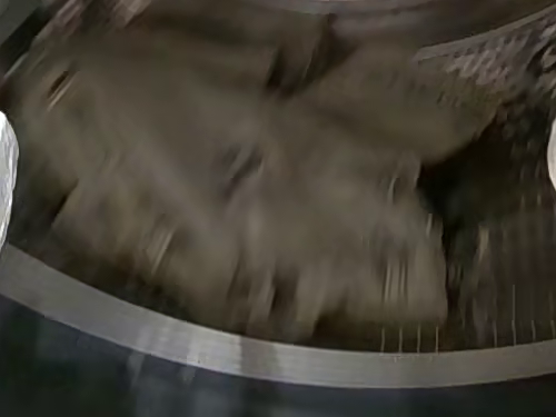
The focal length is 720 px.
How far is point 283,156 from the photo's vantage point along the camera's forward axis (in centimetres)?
45.5

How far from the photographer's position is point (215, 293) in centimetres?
39.3

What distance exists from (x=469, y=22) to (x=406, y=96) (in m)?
0.149

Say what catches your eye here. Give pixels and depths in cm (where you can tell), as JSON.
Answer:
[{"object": "laundry", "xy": [222, 195], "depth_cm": 42.7}, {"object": "perforated drum", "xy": [545, 72]}]

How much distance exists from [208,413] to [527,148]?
0.309 m

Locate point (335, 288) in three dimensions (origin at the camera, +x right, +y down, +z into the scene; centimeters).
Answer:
(3.0, 4.4, 41.1)

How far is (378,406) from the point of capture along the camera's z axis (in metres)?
0.315

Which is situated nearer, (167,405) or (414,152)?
(167,405)

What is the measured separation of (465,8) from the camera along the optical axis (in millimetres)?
586

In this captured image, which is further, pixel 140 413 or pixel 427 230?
pixel 427 230

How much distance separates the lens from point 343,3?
0.595 m

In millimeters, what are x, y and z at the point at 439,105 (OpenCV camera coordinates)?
(106, -69, 485)

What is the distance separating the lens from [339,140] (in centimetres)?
46.7

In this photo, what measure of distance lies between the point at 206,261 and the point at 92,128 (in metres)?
0.097

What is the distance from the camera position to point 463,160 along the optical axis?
496mm

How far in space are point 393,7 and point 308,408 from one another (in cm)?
38.6

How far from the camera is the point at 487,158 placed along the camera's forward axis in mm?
502
